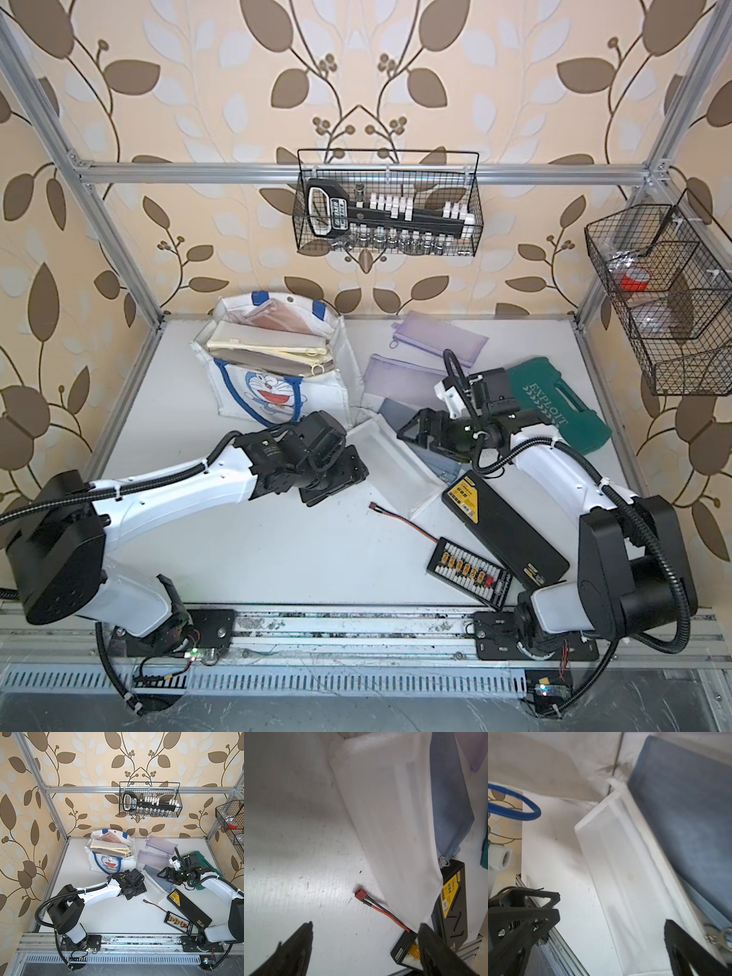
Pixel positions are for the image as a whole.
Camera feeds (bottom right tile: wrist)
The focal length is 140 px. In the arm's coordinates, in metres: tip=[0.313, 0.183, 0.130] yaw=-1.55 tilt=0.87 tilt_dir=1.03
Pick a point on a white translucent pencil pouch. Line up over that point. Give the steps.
White translucent pencil pouch: pixel (625, 880)
Spot straight below the gripper: (662, 889)
Offset right in the picture ≈ -0.059 m
Offset up in the picture ≈ 0.002 m
Picture right, in the arm's axes = (cos(yaw), sin(yaw)) = (cos(-1.55), sin(-1.55)) = (0.021, -1.000)
Picture up, in the arm's axes = (-sin(yaw), cos(yaw)) = (1.000, 0.021)
Move = offset right × picture right + offset up × picture up = -0.059 × (0.021, -1.000) + 0.002 × (1.000, 0.021) = (0.001, 0.059) m
Goal = tip + move = (0.313, 0.183) + (0.001, 0.059) = (0.314, 0.242) m
Length of the move = √(0.001² + 0.059²) = 0.059 m
Lined up before the move (within 0.02 m)? 0.059 ≥ 0.02, so no
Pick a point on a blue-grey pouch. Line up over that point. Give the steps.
Blue-grey pouch: pixel (713, 837)
Spot straight below the gripper: (662, 889)
Offset right in the picture ≈ 0.050 m
Offset up in the picture ≈ 0.063 m
Picture right, in the arm's axes = (cos(yaw), sin(yaw)) = (cos(-1.55), sin(-1.55)) = (0.021, -1.000)
Picture up, in the arm's axes = (-sin(yaw), cos(yaw)) = (1.000, 0.021)
Move = offset right × picture right + offset up × picture up = 0.050 × (0.021, -1.000) + 0.063 × (1.000, 0.021) = (0.064, -0.049) m
Goal = tip + move = (0.313, 0.183) + (0.064, -0.049) = (0.377, 0.134) m
Length of the move = √(0.064² + (-0.049)²) = 0.081 m
Lined up before the move (within 0.02 m)? 0.081 ≥ 0.02, so no
